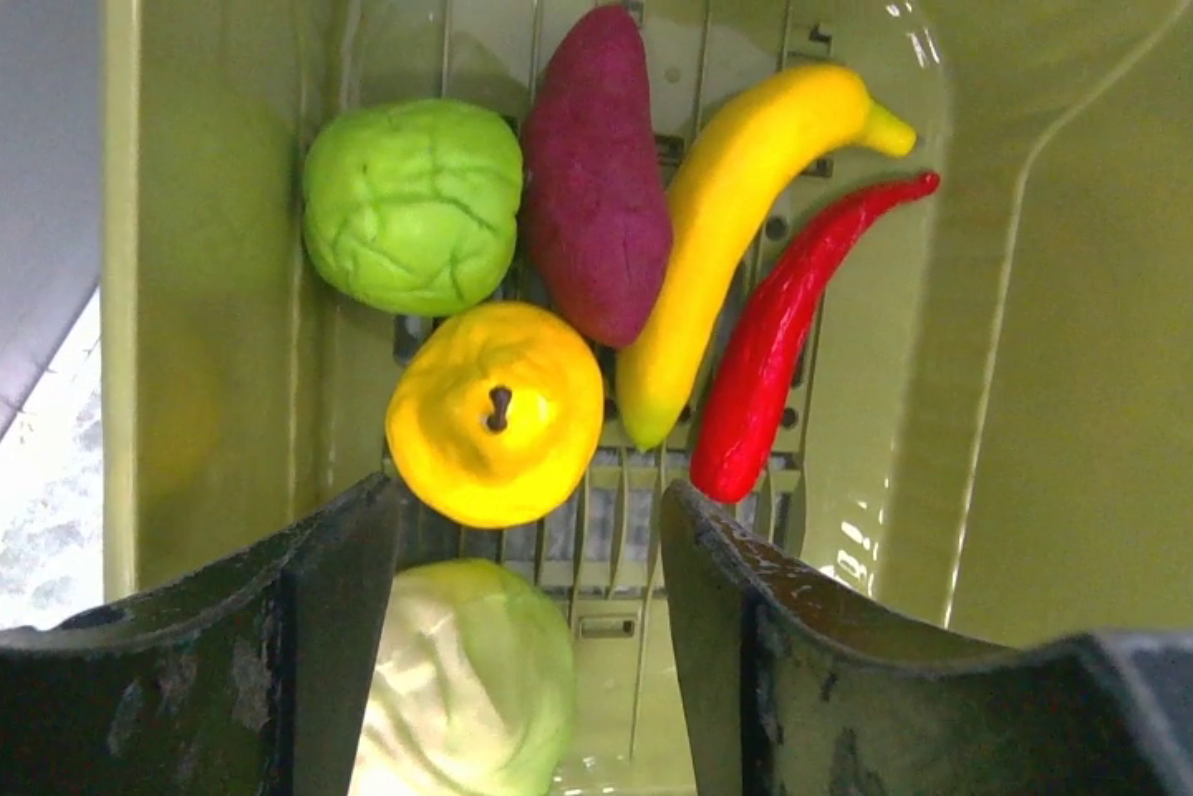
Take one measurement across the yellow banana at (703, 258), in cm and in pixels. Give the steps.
Real size ≈ 13.1 cm
Endpoints: (617, 360), (858, 78)
Size in the image = √((858 − 617)² + (360 − 78)²) = 371 px
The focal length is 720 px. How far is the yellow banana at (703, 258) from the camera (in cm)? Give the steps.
Depth = focal length × real size / size in the image = 720 × 13.1 / 371 = 25.4 cm
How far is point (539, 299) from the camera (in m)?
0.260
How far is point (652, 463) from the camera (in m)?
0.296
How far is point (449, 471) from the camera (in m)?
0.219
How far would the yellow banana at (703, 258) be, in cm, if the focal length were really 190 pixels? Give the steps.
Depth = focal length × real size / size in the image = 190 × 13.1 / 371 = 6.7 cm
